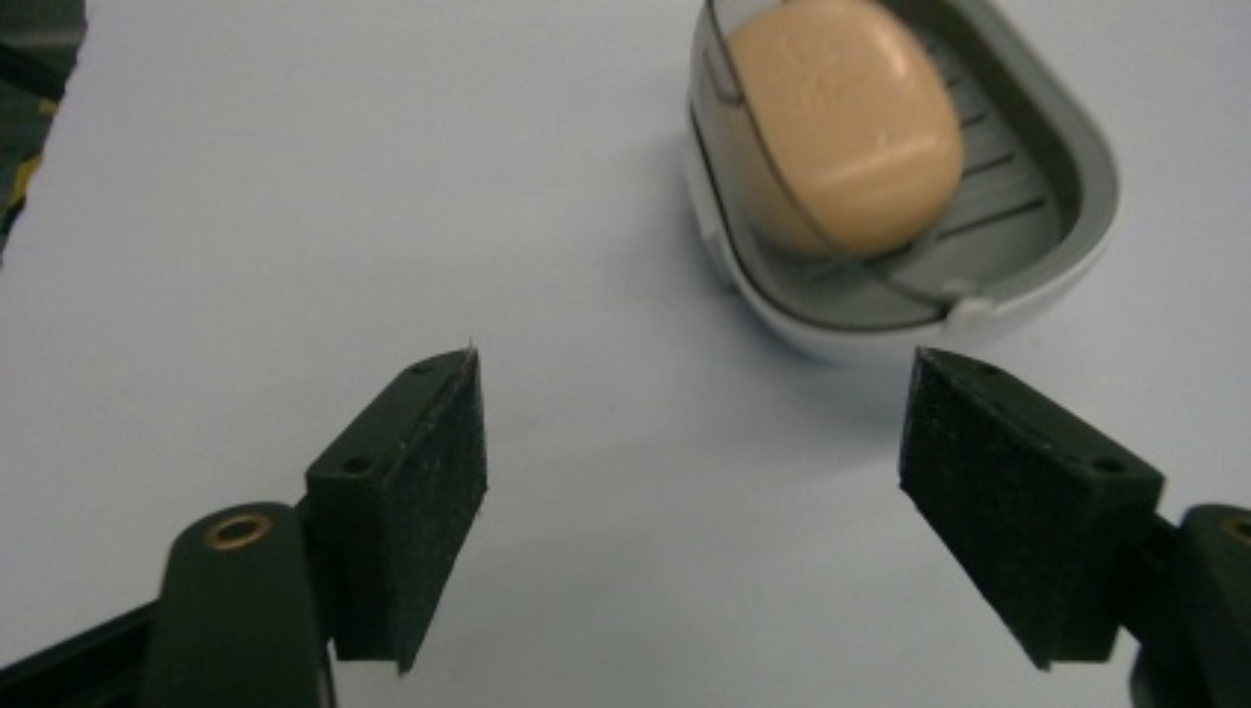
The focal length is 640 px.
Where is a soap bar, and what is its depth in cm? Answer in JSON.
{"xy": [839, 81], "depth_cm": 16.7}
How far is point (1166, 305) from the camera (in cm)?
20.8
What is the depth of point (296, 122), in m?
0.22
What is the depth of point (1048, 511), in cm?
7.1
